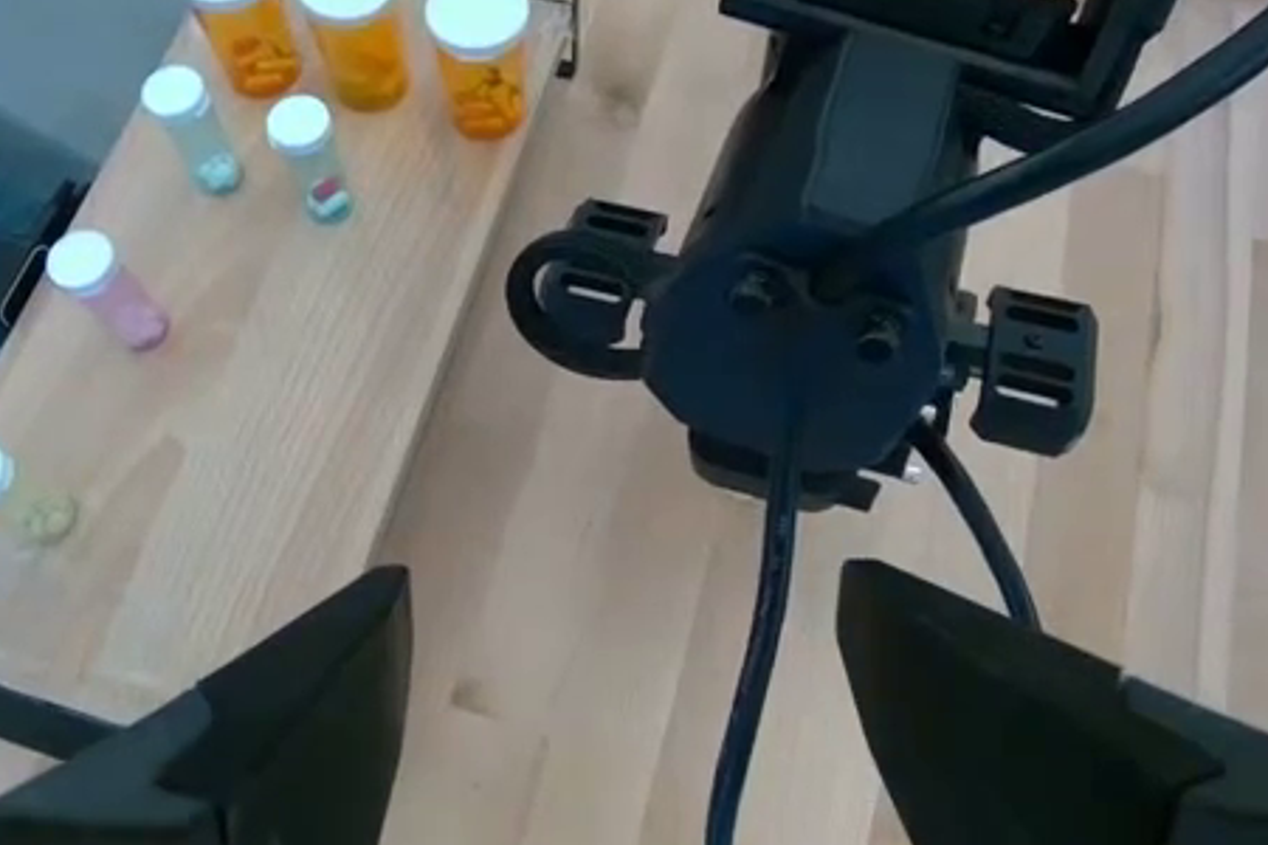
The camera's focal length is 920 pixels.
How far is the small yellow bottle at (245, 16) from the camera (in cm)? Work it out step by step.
Real size ≈ 3.8 cm
Opposite edges: (204, 28), (283, 7)
Size in pixels = √((283 − 204)² + (28 − 7)²) = 82 px
Distance = focal length × real size / size in pixels = 920 × 3.8 / 82 = 42.6 cm
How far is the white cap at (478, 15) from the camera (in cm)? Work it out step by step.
Real size ≈ 4.4 cm
Opposite edges: (426, 15), (528, 15)
Size in pixels = 528 − 426 = 102 px
Distance = focal length × real size / size in pixels = 920 × 4.4 / 102 = 39.7 cm
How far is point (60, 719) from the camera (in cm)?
23.5
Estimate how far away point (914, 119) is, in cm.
17.5
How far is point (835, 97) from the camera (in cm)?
17.7
